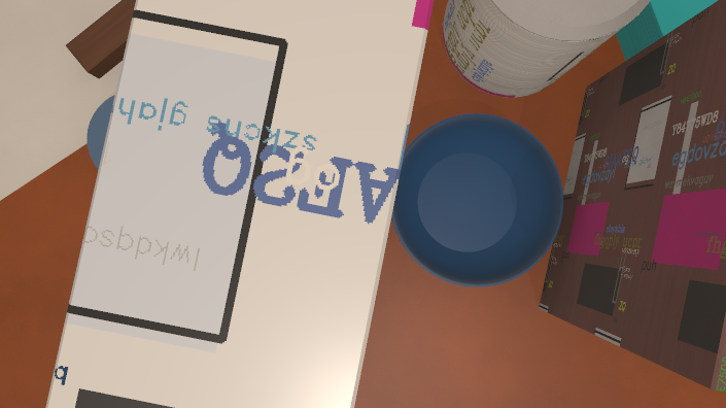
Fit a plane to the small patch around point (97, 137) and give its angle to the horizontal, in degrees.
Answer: 0
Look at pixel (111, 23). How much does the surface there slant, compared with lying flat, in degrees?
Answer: 0
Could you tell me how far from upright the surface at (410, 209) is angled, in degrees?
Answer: 48
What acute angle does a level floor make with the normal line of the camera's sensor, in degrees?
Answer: 88
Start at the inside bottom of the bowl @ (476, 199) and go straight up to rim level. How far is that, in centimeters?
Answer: 3
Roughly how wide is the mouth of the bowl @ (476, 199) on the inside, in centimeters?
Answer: 8
